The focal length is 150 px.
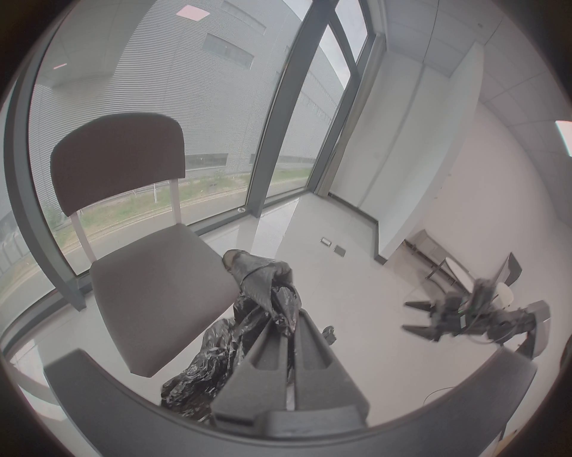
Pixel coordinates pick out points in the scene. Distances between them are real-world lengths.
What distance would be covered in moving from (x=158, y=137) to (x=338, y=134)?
7.990 feet

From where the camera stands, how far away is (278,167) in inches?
62.20

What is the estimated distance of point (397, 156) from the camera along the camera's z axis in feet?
6.515

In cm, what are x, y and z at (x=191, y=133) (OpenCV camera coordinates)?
(-51.2, -52.3, 67.3)

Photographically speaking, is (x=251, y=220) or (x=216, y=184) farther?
(x=251, y=220)

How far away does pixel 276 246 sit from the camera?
4.137 feet

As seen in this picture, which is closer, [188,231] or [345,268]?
[188,231]

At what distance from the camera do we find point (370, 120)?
1956 mm

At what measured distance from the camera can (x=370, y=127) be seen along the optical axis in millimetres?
2005

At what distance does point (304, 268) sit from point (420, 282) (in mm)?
1728

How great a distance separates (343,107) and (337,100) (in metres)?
0.191

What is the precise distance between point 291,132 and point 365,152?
1.556 metres

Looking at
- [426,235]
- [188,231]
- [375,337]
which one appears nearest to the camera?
[188,231]

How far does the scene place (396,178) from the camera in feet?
6.967

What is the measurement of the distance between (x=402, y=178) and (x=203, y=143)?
2.738 meters

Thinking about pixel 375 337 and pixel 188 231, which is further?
pixel 375 337

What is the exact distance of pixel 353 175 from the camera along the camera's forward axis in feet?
8.061

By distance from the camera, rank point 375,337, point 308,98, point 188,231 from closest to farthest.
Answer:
point 188,231 → point 375,337 → point 308,98

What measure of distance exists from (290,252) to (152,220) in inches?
40.02

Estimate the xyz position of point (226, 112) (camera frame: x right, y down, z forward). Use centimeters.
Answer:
(-35.6, -71.3, 76.0)

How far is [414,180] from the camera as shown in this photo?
1567 mm

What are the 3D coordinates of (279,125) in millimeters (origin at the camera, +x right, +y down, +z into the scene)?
(-45, -782, 1020)

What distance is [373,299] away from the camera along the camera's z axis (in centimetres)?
111.4
